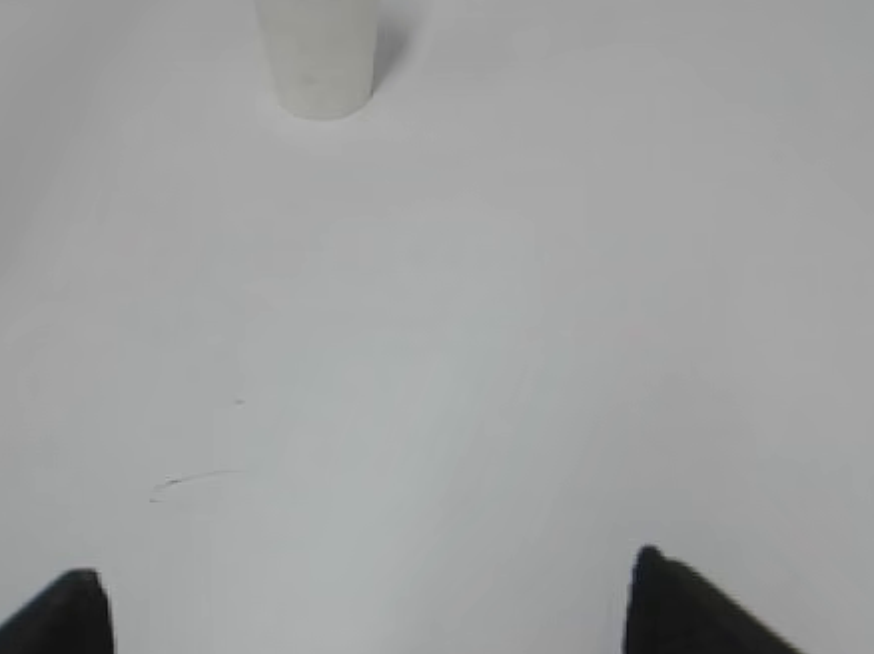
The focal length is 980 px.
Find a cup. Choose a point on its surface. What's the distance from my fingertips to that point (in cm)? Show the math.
Where the fingertips would meet: pixel (368, 625), depth ≈ 12.1 cm
Cup: pixel (318, 22), depth ≈ 47.4 cm
Forward = object depth - fingertip depth = 47.4 - 12.1 = 35.3 cm
Right of the fingertips ≈ -2.7 cm
Down from the fingertips ≈ -21.7 cm
Straight-line distance = sqrt(forward^2 + right^2 + down^2) = sqrt(35.3^2 + (-2.7)^2 + (-21.7)^2) = 41.5 cm
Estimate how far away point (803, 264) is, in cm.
45.8
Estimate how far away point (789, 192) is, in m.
0.487
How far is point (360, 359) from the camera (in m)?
0.427
